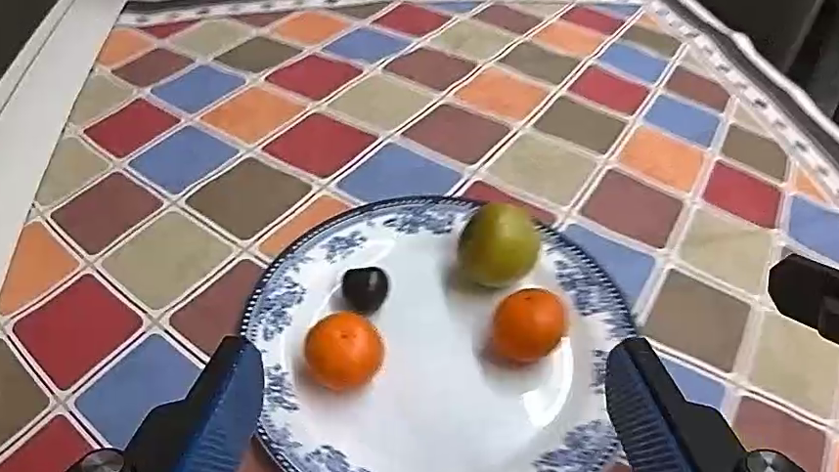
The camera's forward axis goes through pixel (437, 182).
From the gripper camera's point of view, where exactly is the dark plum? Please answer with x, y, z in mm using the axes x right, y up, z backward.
(-39, -53, -326)
